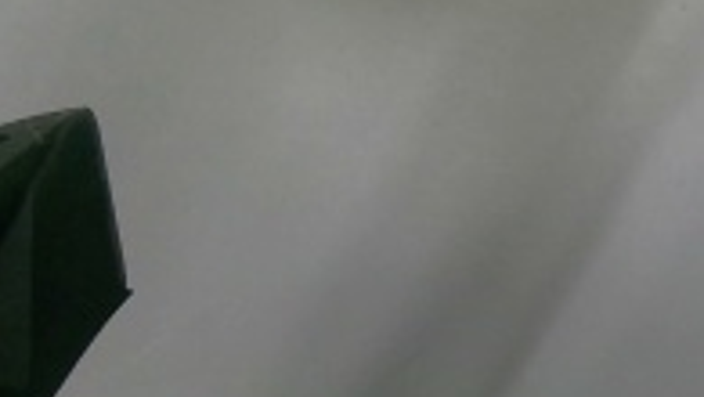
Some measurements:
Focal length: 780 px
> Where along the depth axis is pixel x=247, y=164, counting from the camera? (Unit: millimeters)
155
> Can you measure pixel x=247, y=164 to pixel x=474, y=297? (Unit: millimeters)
52
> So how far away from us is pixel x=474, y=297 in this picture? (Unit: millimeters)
155
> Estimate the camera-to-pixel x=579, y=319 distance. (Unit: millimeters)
153
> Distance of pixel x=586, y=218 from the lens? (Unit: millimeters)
150
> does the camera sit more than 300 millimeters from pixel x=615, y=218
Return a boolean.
false
